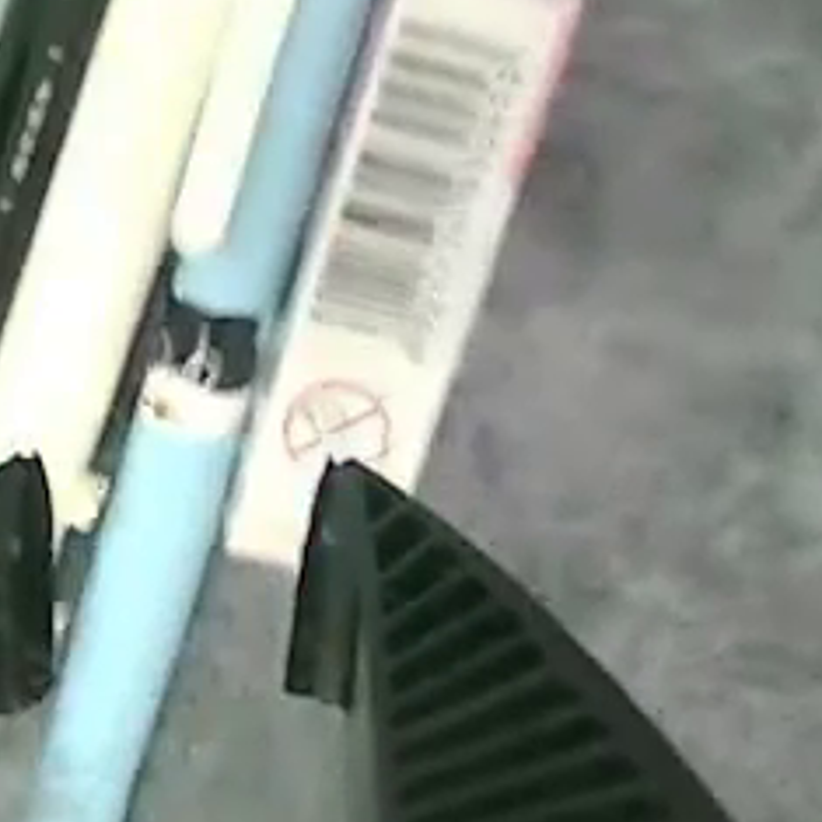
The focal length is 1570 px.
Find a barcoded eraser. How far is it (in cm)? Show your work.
Pixel: (470, 47)
Edges: (308, 240), (480, 298)
Apparent span = sqrt((480 - 308)^2 + (298 - 240)^2) = 182 px
Real span: about 1.7 cm
Depth = focal length * real span / apparent span = 1570 * 1.7 / 182 = 14.7 cm
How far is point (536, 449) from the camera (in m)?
0.163
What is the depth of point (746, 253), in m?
0.158
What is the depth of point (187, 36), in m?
0.147
